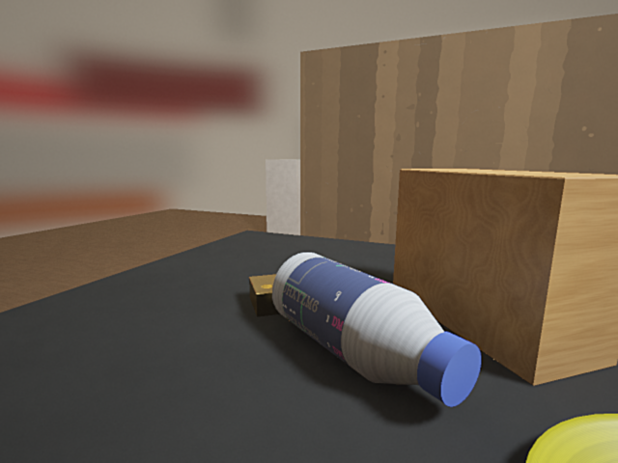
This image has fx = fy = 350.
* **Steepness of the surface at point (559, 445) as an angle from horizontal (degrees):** 28
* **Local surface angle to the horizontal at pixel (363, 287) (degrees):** 18
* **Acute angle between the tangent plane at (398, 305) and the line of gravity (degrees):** 60
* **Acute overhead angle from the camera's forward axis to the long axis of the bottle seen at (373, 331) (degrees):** 34
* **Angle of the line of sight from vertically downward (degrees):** 78
